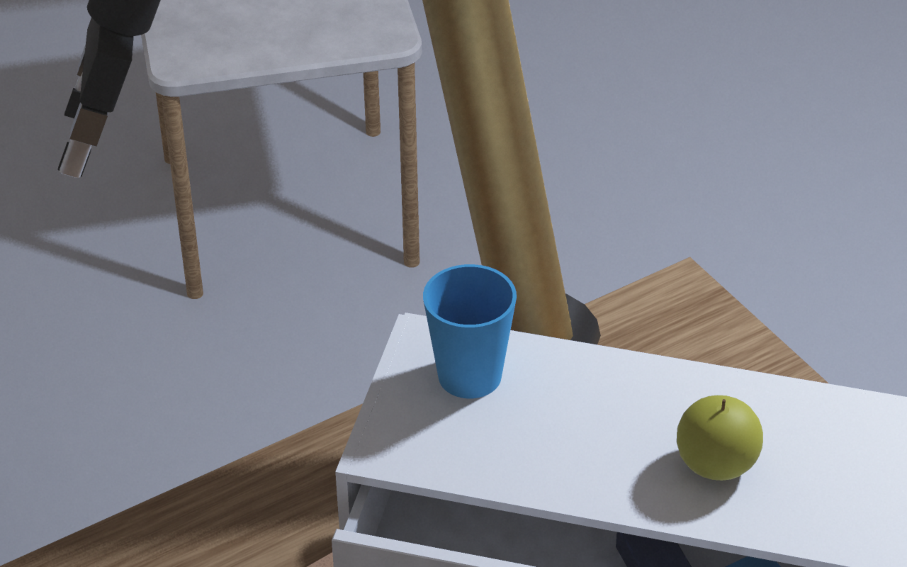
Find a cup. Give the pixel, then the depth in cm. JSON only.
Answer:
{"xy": [469, 346], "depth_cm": 159.0}

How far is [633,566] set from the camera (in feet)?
5.261

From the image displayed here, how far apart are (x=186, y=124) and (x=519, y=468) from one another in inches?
93.43

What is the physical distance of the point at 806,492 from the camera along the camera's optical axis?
156.2 cm

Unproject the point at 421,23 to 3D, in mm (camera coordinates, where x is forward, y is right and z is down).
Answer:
(4087, -65, -524)

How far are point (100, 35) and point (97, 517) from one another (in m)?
1.268

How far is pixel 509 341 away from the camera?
1.690 meters

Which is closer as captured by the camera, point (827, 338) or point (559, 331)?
point (559, 331)

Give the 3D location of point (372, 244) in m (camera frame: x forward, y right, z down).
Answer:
(3.583, -0.143, -0.068)

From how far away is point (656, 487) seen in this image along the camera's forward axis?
156.7 centimetres

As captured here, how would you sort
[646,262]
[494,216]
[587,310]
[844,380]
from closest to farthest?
1. [494,216]
2. [587,310]
3. [844,380]
4. [646,262]

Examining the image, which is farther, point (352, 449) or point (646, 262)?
point (646, 262)

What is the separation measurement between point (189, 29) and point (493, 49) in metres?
1.509

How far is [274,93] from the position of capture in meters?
3.918

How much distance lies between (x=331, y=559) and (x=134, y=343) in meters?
1.428

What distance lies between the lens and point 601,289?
3491 millimetres

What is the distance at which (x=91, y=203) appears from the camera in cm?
367.4

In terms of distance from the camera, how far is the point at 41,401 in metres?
3.301
